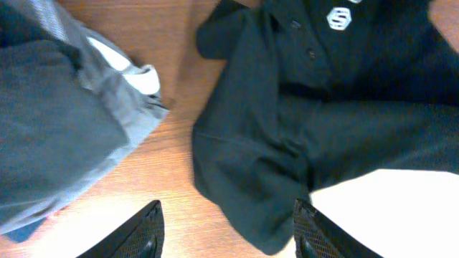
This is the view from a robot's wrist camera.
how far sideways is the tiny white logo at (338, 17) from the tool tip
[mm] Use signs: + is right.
132
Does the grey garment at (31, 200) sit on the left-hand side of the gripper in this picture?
yes
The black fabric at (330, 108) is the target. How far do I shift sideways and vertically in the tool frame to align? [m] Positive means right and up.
[0.116, -0.024]
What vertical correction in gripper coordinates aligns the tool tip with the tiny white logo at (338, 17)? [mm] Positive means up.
71
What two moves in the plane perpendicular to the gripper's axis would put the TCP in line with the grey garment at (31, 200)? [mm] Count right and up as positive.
[-154, -56]
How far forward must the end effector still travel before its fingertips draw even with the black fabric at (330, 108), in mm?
181
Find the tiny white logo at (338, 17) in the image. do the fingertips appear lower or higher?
lower
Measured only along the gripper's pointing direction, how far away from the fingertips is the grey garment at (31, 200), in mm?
65
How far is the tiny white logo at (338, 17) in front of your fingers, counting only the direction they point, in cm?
24.3
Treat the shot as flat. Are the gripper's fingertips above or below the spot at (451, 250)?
above
